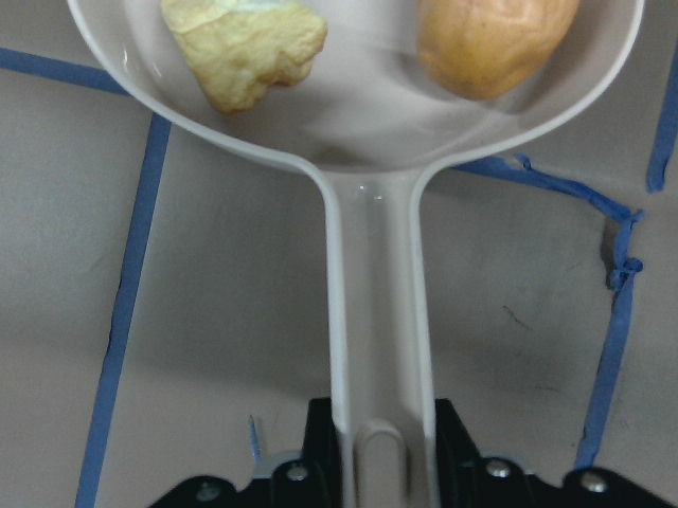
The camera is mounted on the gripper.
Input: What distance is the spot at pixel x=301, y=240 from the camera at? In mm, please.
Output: 238 mm
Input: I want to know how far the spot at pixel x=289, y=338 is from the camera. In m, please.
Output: 0.239 m
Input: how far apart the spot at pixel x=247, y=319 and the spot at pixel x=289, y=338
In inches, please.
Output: 0.9 in
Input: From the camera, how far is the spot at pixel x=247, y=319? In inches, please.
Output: 9.4 in
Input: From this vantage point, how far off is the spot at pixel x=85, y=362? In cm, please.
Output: 24.1 cm
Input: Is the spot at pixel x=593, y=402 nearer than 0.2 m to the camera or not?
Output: no
